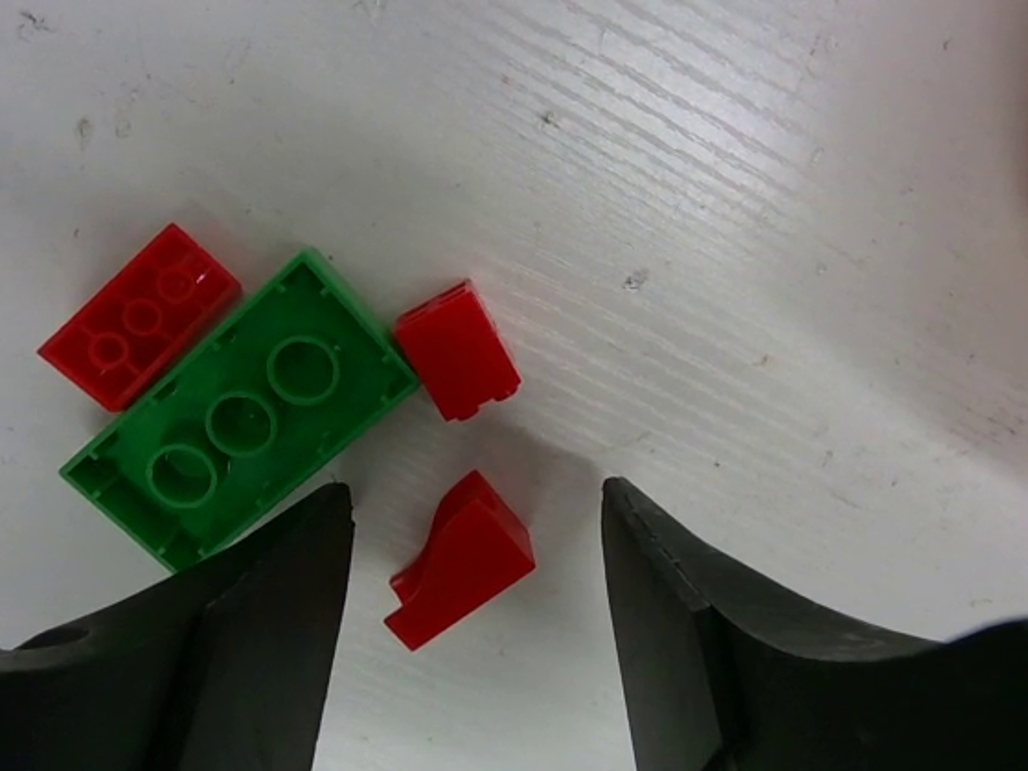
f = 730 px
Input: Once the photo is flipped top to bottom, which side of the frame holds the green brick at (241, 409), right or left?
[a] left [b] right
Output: a
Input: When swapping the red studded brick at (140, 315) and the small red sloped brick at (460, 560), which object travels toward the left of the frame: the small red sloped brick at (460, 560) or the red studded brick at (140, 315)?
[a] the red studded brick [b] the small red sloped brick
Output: b
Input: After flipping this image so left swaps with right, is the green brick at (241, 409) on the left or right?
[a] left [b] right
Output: b
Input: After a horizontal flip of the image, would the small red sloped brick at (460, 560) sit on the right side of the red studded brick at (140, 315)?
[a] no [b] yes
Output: a
